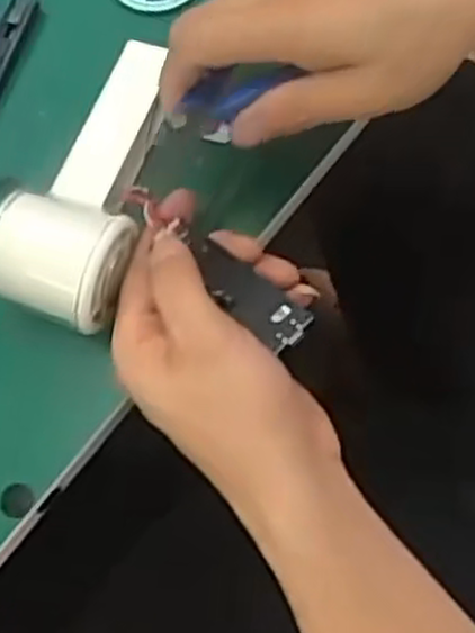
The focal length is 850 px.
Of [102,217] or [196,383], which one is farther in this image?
[102,217]

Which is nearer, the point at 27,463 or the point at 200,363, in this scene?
the point at 200,363

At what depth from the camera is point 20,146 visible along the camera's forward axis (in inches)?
18.13

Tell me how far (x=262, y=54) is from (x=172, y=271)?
0.104 metres

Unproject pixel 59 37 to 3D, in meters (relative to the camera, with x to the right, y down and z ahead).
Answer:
(-0.102, -0.159, 0.475)

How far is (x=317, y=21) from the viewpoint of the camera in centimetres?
34.5

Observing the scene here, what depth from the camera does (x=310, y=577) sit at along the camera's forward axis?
0.358m

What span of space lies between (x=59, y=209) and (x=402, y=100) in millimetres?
169

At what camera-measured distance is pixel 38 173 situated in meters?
0.462

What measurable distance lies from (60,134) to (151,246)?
104mm

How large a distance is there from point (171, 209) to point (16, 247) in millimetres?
75

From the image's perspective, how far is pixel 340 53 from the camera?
350 millimetres

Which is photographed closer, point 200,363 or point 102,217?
point 200,363

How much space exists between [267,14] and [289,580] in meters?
0.236

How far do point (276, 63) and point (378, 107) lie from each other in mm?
49

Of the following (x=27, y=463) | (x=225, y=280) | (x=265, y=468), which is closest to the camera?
(x=265, y=468)

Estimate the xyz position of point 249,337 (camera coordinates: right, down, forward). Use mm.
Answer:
(5, 9, 366)

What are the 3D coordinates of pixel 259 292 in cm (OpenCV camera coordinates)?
(1.0, -1.1, 38.4)

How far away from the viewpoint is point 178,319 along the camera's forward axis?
37.4 cm

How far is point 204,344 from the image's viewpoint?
1.198ft

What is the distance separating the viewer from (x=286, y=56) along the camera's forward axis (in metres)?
0.357

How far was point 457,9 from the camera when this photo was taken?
347 mm

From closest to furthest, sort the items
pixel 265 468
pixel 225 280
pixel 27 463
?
1. pixel 265 468
2. pixel 225 280
3. pixel 27 463
